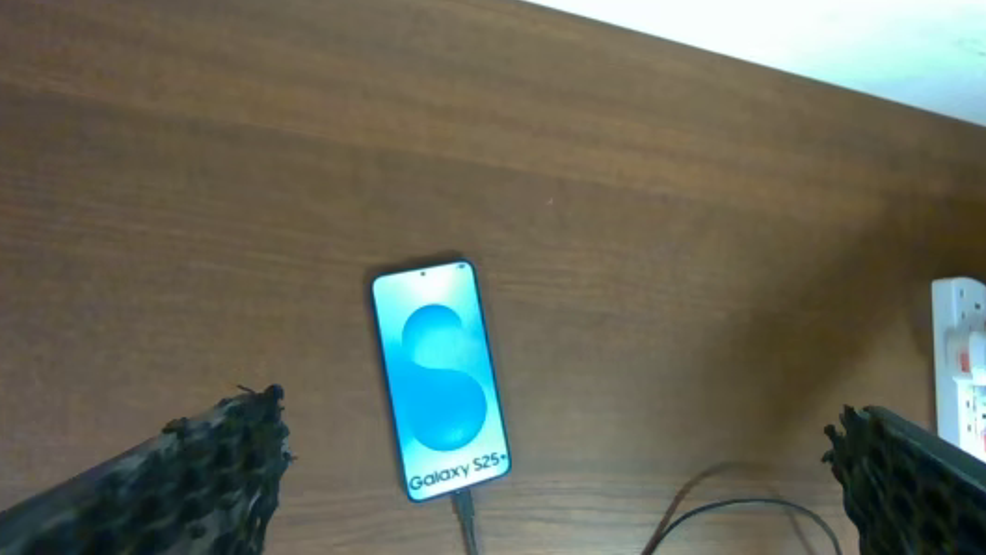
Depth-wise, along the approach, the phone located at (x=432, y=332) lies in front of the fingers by 0.282 metres.
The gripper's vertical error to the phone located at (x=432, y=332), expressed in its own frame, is 0.189 metres down.
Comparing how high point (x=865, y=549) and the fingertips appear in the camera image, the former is lower.
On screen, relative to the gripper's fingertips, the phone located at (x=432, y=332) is higher.
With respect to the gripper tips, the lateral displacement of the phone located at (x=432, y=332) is 0.101 metres left.
